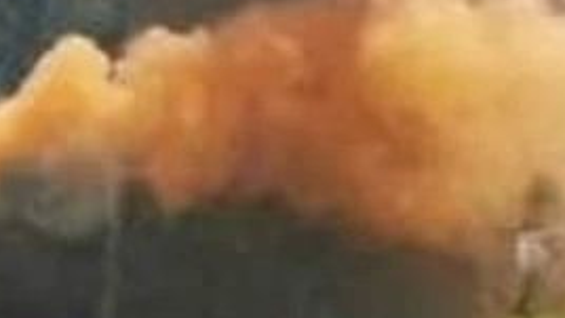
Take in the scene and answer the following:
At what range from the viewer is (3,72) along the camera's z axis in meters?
23.0

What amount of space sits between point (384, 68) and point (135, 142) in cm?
127

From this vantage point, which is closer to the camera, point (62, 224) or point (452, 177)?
point (452, 177)

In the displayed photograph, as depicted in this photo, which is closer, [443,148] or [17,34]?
[443,148]

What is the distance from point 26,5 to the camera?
23.0m

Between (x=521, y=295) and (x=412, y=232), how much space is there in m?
6.47

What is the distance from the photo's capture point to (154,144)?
14.3m

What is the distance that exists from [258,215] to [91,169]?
7.47 m

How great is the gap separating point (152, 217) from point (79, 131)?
1635mm

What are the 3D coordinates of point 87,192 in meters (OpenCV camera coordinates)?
(-1.39, 0.24, 21.50)

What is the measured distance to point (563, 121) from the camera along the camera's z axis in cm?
1432

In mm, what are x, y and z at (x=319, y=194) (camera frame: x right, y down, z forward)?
(172, 167, 14012)

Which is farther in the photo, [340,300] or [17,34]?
[17,34]

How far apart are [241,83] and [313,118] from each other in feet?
1.23

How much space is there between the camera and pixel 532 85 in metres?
14.2

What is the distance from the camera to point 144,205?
47.2 feet

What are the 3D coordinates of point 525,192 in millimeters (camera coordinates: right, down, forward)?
(1230, 171, 15160)

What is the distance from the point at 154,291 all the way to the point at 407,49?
5.68 feet

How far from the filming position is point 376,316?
14.0 m

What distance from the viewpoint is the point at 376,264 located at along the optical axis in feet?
46.0

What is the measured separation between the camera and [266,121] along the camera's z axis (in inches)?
553
